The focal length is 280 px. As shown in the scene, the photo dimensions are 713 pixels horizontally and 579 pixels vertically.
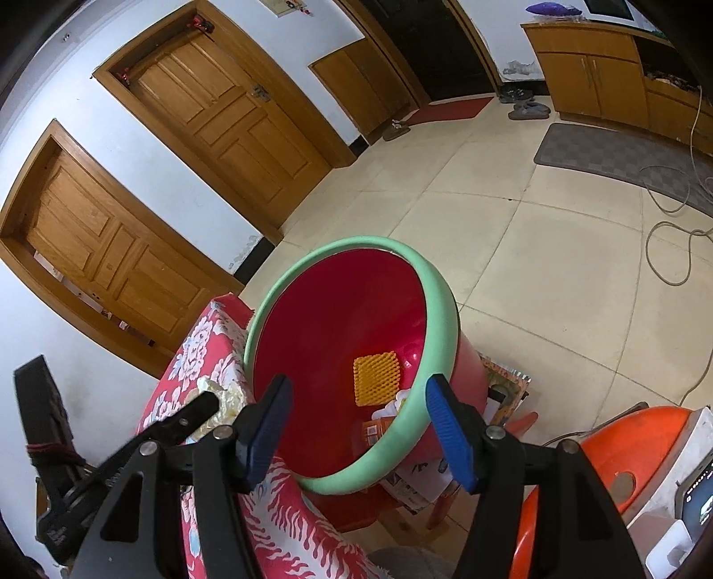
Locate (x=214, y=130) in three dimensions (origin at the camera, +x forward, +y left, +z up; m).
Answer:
(1.462, 1.037, 1.299)

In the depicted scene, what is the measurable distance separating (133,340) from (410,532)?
2.124 m

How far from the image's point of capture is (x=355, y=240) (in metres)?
0.267

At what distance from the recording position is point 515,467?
0.195 ft

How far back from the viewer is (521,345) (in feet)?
1.994

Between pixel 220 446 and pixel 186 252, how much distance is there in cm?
183.7

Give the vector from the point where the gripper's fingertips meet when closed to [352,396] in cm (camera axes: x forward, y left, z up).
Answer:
(28.3, 0.9, -9.9)

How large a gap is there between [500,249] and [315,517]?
0.887 meters

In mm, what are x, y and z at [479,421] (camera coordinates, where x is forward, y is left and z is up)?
(84, -43, -39)

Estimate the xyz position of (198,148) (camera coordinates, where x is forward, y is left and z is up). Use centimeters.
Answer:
(143.3, 111.1, 113.4)

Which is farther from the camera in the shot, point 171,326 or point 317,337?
point 171,326

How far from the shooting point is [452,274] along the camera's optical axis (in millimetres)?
865

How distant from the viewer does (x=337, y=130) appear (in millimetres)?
1824

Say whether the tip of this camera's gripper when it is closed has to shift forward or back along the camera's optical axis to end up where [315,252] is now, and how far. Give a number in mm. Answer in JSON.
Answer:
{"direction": "forward", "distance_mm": 171}

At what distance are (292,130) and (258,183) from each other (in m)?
0.548

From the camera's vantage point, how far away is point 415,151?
151.9 cm

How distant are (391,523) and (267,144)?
230.7 cm

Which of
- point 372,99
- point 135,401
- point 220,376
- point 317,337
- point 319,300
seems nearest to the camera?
point 220,376

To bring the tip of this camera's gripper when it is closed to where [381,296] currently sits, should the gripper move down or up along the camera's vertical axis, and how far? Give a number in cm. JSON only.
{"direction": "up", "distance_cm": 5.3}

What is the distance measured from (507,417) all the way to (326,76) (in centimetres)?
233.4

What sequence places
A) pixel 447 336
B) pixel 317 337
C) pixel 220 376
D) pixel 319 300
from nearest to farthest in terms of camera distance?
1. pixel 447 336
2. pixel 220 376
3. pixel 319 300
4. pixel 317 337

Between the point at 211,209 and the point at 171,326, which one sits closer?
the point at 211,209

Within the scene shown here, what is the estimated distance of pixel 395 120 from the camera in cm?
202.4

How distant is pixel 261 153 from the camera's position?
1.767 m

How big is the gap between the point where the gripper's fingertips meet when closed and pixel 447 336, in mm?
66

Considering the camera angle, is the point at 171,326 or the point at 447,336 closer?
the point at 447,336

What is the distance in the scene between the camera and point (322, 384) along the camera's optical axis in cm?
38.5
